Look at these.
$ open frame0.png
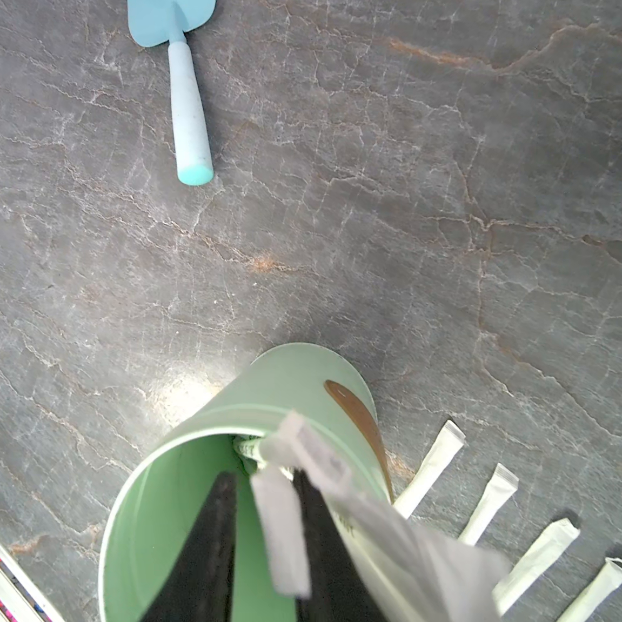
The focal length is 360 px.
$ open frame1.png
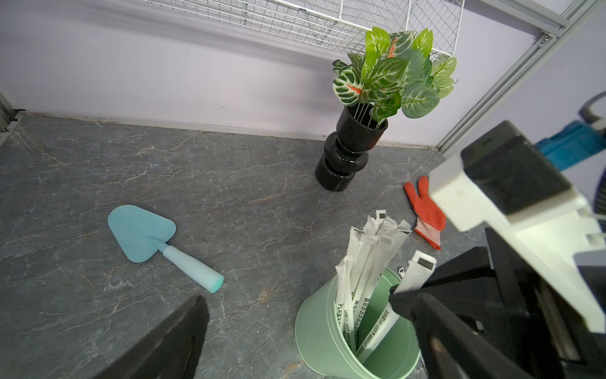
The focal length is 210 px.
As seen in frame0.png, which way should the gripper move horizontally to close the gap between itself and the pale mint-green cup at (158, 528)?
left
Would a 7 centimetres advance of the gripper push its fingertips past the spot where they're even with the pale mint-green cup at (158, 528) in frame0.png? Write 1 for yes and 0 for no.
1
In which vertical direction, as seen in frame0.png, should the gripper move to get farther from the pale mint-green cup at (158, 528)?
up
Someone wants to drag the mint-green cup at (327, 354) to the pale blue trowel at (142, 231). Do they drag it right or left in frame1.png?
left
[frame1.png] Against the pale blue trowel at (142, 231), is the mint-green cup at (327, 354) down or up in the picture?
down
